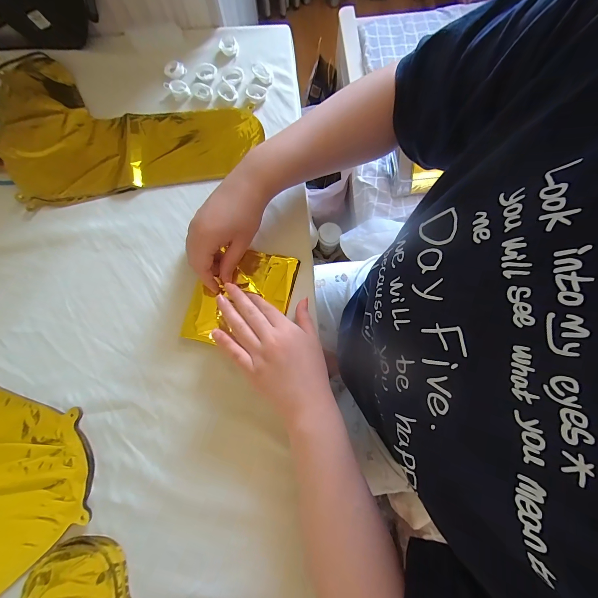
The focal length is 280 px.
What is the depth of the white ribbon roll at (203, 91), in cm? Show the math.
Opposite edges: (191, 92), (213, 92)
Actual size: about 3.3 cm
Apparent size = 213 - 191 = 22 px
Distance = focal length * actual size / apparent size = 280 * 3.3 / 22 = 42.0 cm
